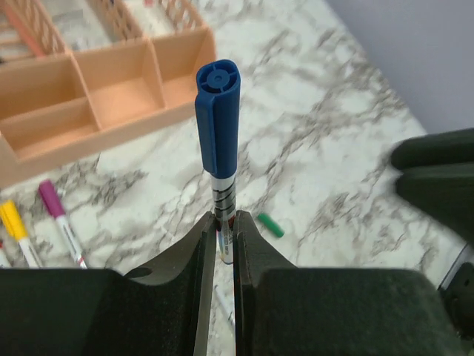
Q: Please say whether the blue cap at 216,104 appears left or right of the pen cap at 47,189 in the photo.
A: right
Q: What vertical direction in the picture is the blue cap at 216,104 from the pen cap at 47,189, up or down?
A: up
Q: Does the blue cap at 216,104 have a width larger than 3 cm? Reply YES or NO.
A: NO
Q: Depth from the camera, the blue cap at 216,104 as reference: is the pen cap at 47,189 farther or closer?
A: farther
